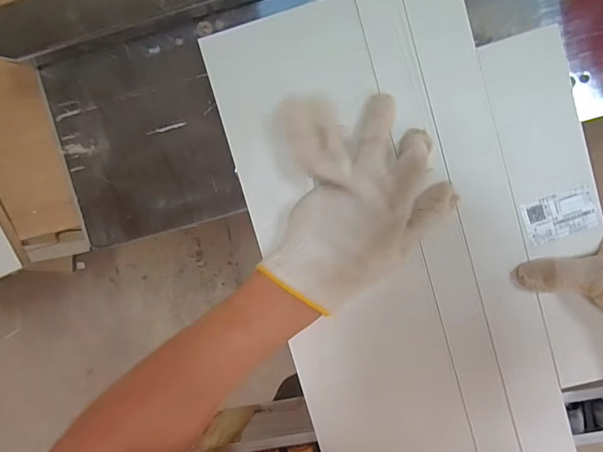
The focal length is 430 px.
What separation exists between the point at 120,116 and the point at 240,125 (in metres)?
0.12

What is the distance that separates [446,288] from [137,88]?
1.115 ft

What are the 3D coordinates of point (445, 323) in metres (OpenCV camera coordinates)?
(0.131, 0.089, 0.377)

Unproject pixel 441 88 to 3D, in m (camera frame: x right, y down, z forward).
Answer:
(0.121, -0.117, 0.366)

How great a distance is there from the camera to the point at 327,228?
0.33 meters

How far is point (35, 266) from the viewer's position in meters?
1.53

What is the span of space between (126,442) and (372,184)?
0.26 metres

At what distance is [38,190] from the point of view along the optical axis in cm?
55.2

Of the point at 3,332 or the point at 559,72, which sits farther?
the point at 3,332

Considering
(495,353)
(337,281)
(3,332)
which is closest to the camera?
(337,281)

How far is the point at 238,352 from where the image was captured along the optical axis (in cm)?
33.3

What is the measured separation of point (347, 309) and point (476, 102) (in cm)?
21.5

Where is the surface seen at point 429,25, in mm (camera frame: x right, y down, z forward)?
(110, -168, 365)

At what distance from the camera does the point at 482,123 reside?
14.30 inches

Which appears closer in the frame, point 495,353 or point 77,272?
point 495,353

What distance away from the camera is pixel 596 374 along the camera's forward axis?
358 millimetres

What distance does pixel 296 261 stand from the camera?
33.5 cm

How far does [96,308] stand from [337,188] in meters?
1.46

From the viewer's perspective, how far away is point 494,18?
370 mm

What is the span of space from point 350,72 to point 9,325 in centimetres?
178.5

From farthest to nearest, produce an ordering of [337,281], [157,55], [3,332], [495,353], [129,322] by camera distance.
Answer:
1. [3,332]
2. [129,322]
3. [157,55]
4. [495,353]
5. [337,281]

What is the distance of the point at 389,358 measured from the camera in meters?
0.39
